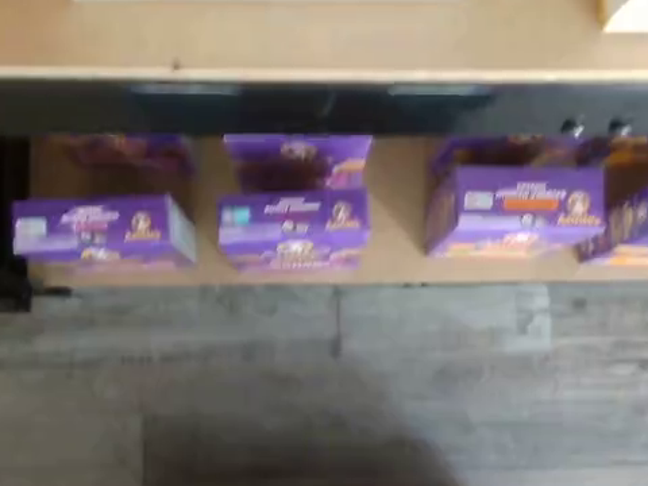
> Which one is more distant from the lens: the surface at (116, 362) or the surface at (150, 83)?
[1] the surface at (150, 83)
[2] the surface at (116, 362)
2
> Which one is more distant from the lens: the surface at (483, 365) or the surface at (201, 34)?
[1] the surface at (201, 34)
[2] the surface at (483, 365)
2
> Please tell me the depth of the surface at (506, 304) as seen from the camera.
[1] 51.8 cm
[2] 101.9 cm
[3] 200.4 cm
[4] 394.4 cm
2
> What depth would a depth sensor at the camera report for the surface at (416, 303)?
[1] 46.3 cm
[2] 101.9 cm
2
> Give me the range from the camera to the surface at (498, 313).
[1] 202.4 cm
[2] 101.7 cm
2
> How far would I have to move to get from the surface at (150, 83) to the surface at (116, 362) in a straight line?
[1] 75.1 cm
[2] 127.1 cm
1
